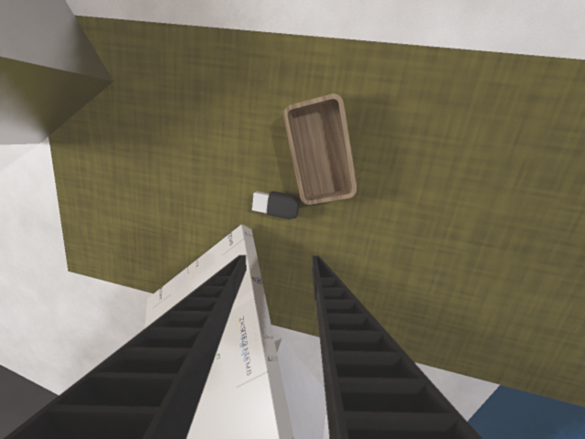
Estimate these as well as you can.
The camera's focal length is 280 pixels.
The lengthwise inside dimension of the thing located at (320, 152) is 7.0 centimetres.
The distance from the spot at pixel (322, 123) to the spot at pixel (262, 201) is 8.0 centimetres.
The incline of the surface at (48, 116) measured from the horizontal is 90 deg.
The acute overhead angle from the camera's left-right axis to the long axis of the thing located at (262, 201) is 8 deg.
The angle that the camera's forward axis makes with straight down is 21 deg.
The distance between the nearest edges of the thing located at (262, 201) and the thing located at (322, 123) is 0.5 centimetres.
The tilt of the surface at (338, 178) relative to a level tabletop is 0 deg.
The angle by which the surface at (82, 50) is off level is 90 deg.
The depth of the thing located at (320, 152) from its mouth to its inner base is 1.9 centimetres.
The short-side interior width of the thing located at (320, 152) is 3.8 centimetres.
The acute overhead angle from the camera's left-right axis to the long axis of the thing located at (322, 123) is 78 deg.
